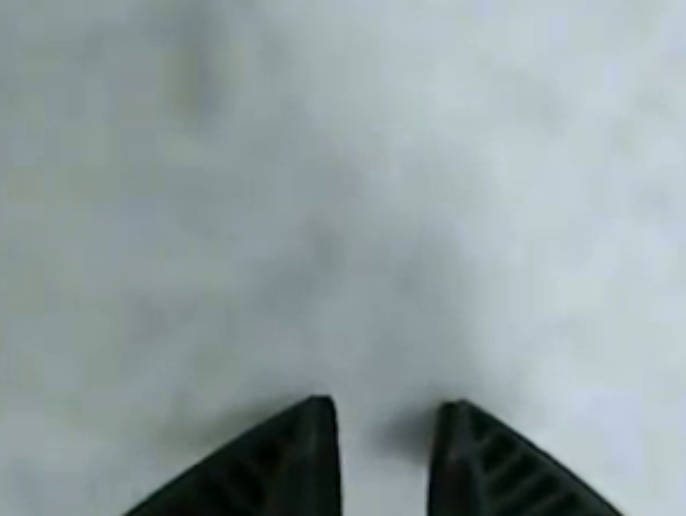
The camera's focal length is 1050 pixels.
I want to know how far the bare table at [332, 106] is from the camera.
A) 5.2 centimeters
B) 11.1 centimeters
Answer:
B
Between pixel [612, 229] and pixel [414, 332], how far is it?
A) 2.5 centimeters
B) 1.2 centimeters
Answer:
A
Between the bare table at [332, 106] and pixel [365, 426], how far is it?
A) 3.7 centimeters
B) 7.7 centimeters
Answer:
A
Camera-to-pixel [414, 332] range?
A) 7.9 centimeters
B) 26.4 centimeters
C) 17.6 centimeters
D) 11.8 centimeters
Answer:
D
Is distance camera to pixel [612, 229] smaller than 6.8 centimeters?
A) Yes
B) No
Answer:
B
